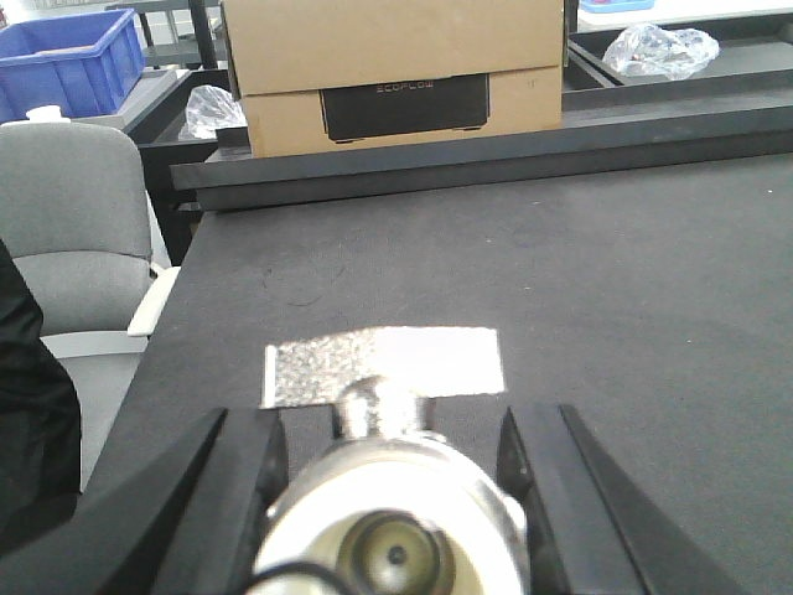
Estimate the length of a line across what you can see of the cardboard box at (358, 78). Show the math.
True size: about 45.8 cm
Opposite edges: (234, 78), (560, 78)
Size in the image = 560 - 234 = 326 px
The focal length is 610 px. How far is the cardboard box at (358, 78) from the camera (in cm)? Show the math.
Distance from the camera = focal length * true size / size in the image = 610 * 45.8 / 326 = 85.7 cm
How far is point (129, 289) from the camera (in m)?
1.104
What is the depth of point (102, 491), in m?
0.494
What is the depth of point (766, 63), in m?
1.532
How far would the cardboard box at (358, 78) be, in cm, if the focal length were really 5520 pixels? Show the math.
Distance from the camera = focal length * true size / size in the image = 5520 * 45.8 / 326 = 775.5 cm
